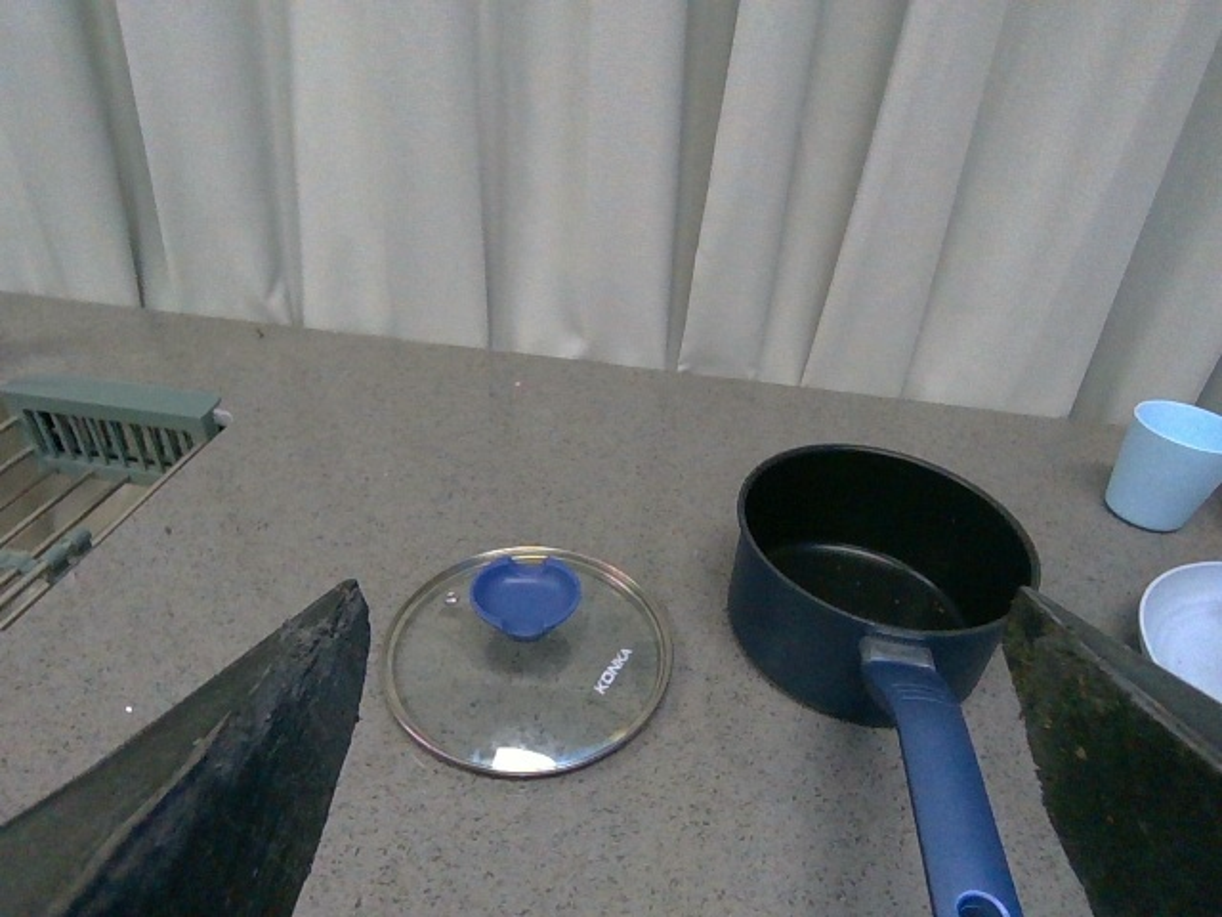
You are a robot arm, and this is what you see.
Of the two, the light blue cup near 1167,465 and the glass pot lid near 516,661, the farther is the light blue cup.
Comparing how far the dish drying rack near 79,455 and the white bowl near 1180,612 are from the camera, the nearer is the white bowl.
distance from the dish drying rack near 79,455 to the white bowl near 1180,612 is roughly 89.5 cm
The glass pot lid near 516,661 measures 16.3 cm across.
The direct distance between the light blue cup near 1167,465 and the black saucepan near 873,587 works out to 25.7 cm.
